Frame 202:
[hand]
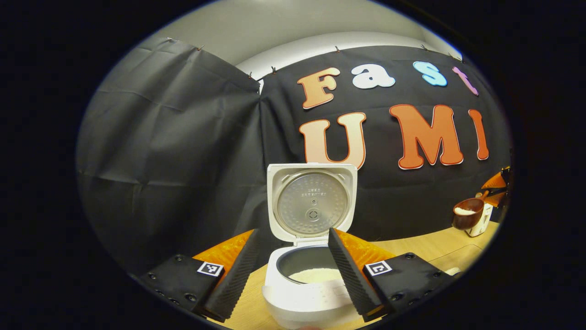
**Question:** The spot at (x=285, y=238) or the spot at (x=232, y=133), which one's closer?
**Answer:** The spot at (x=285, y=238).

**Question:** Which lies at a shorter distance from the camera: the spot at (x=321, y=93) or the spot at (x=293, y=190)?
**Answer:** The spot at (x=293, y=190).

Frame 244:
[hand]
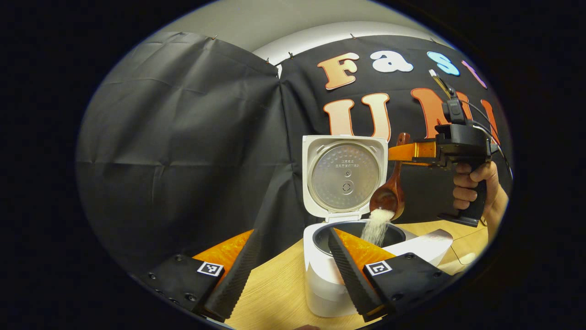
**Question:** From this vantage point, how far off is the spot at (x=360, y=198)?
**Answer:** 39.6 cm.

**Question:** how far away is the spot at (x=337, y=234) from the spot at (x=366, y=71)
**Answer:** 88.7 cm.

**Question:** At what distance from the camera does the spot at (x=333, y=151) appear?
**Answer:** 37.5 cm.

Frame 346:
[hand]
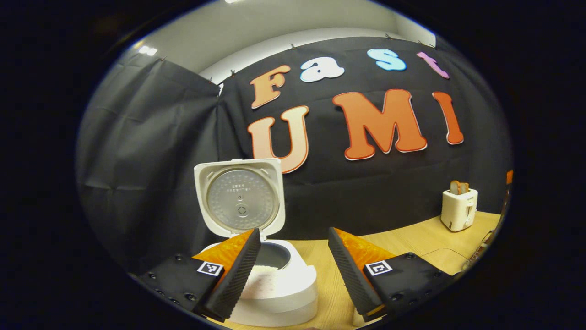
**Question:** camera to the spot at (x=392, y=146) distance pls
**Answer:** 48.6 cm.

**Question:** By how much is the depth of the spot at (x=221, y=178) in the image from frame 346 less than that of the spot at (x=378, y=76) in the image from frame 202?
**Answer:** 18.2 cm.

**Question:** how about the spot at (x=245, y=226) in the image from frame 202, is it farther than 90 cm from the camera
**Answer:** No.

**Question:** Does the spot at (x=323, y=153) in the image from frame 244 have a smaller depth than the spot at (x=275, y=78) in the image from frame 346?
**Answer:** Yes.

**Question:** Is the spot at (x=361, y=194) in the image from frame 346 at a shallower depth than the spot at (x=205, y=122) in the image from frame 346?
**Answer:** Yes.

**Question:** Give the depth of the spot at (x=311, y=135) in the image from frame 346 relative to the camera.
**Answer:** 63.0 cm.

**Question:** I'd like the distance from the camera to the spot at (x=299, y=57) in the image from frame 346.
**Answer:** 70.7 cm.

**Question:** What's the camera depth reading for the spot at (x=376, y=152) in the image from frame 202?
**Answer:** 57.4 cm.

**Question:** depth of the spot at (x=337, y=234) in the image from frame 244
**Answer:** 12.8 cm.

